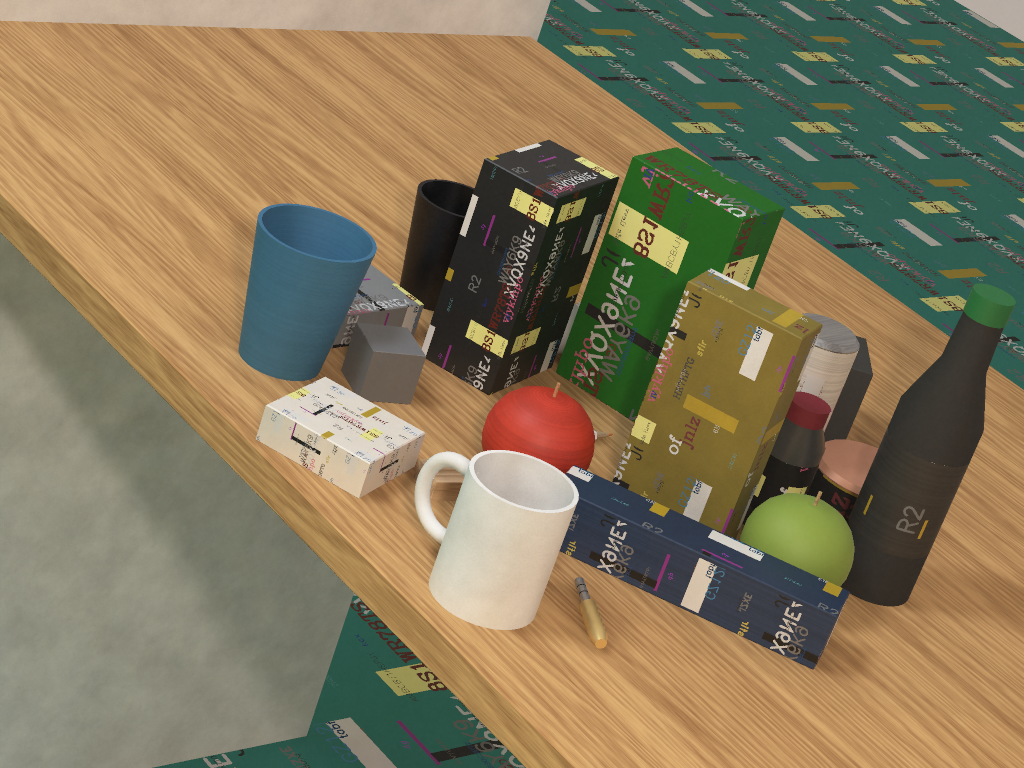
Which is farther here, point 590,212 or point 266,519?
point 266,519

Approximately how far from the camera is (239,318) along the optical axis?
1796 mm

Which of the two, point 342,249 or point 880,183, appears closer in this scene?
point 342,249

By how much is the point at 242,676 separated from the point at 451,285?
114.3cm

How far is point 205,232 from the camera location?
6.259 feet

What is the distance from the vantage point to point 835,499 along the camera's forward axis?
5.876ft

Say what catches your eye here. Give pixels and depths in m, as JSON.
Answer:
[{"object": "block", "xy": [383, 363], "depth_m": 1.732}, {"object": "cup", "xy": [300, 288], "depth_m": 1.692}]

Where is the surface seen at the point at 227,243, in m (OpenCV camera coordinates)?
(-0.218, -0.108, 1.902)

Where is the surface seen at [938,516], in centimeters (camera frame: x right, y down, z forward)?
(29.0, 9.0, 168.7)

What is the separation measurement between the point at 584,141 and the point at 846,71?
386.5cm

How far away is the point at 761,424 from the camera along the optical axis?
165.1 cm

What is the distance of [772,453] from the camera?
5.677ft

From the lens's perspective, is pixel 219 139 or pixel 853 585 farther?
pixel 219 139

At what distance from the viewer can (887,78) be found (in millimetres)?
6154

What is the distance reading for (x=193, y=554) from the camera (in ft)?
8.788

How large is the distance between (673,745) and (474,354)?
0.425m

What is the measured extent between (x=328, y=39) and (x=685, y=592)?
93.6 centimetres

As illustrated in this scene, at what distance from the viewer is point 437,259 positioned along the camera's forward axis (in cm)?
188.4
